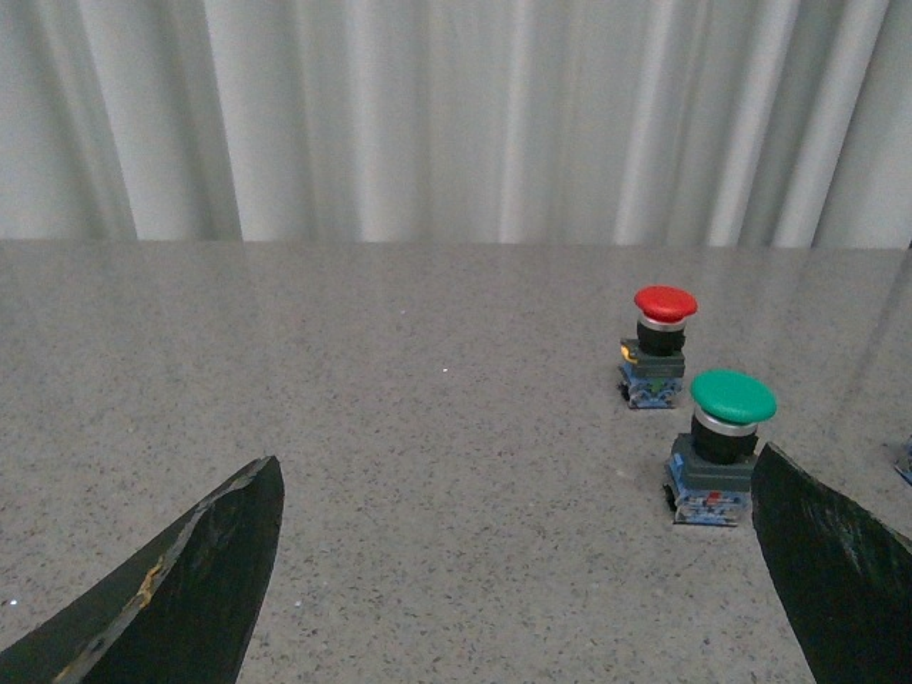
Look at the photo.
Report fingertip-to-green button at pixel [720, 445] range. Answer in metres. About 0.204 m.
